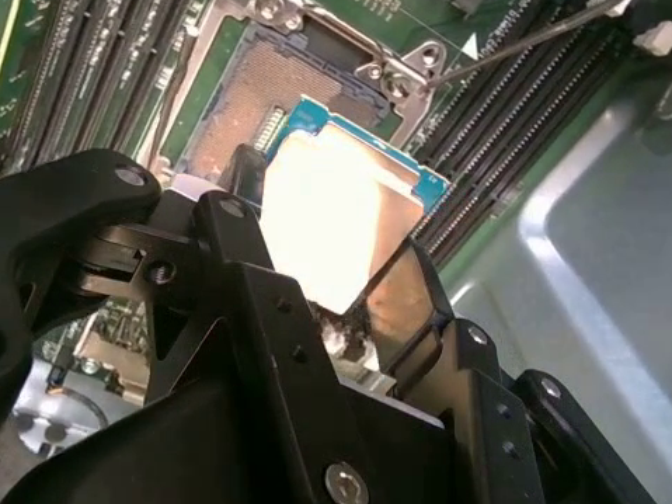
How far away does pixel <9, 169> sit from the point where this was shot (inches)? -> About 6.9 inches.
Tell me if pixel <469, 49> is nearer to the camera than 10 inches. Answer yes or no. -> Yes.
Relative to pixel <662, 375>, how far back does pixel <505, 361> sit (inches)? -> The gap is 1.8 inches.
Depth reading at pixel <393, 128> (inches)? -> Somewhere near 7.3 inches.
